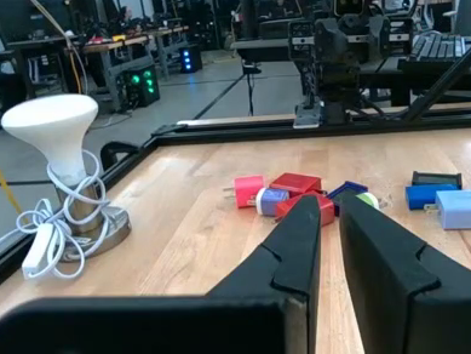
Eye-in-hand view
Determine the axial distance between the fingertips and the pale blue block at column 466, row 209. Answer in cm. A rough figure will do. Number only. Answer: 27
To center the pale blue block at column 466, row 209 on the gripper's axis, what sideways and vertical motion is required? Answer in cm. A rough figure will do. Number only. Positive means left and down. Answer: [-18, 16]
